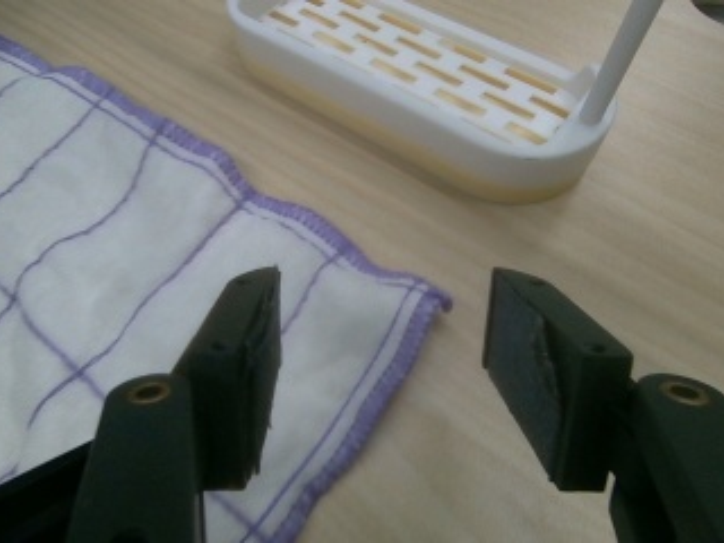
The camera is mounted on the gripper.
The distance from the camera to the point at column 559, row 367 is 7.7 centimeters.
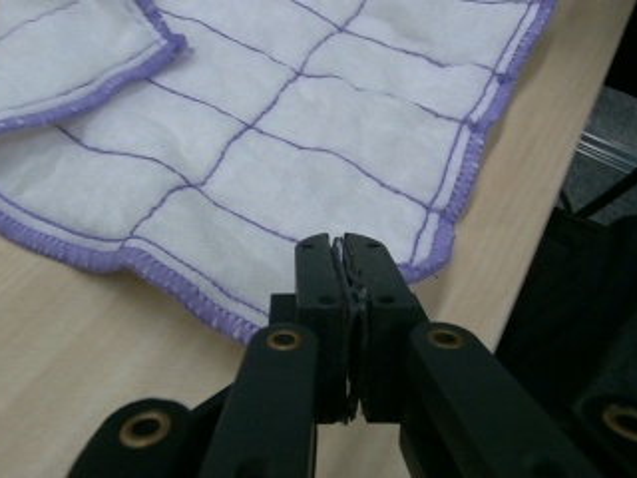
The distance from the camera to the point at column 401, row 337 is 7.6 centimeters.
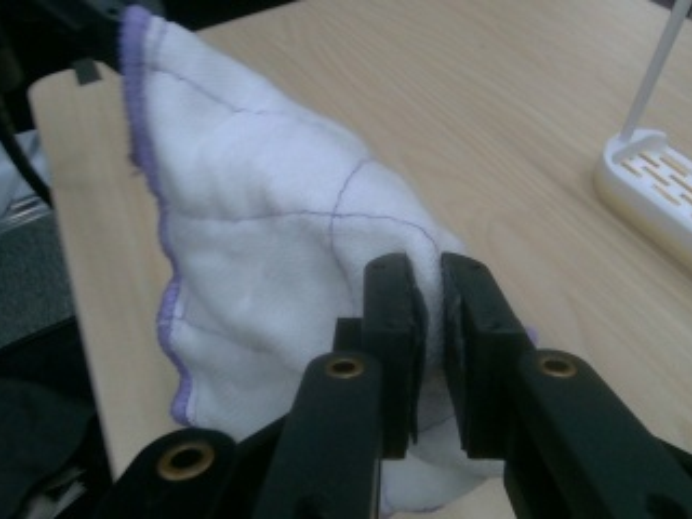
The distance from the camera to the point at column 347, row 94 is 41.1 centimeters.
